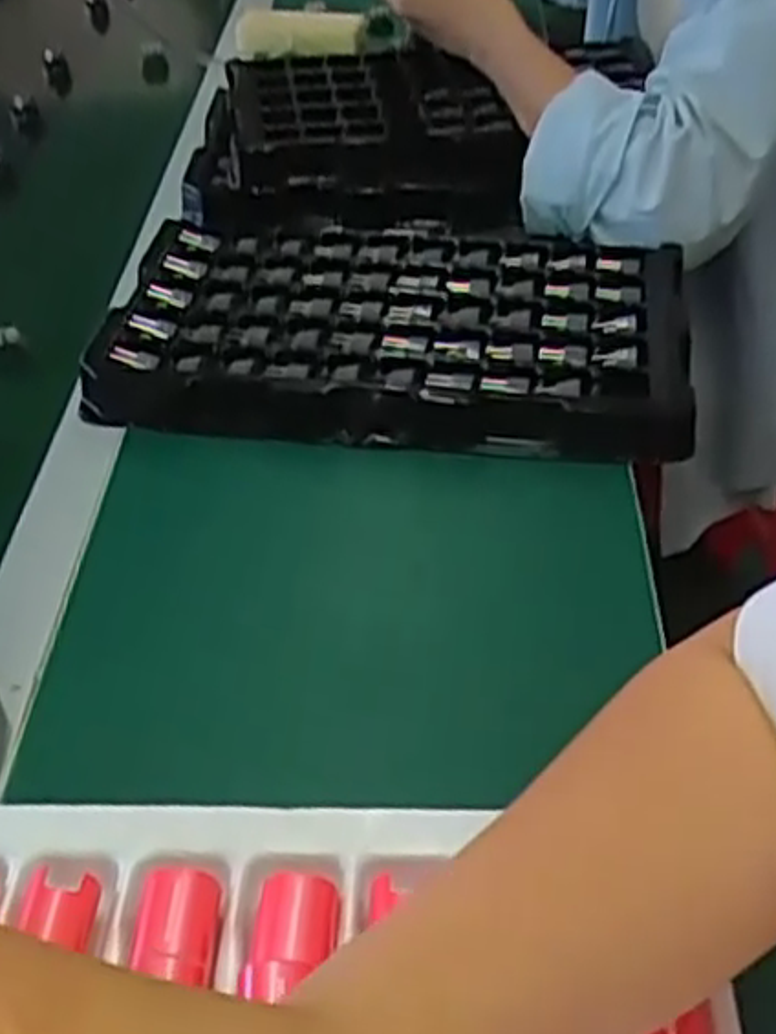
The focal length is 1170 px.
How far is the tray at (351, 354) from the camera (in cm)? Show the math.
Opposite edges: (86, 350), (692, 388)
Physical size: about 39.1 cm
Size in the image = sqrt((692 - 86)^2 + (388 - 350)^2) = 607 px
Distance = focal length * physical size / size in the image = 1170 * 39.1 / 607 = 75.4 cm
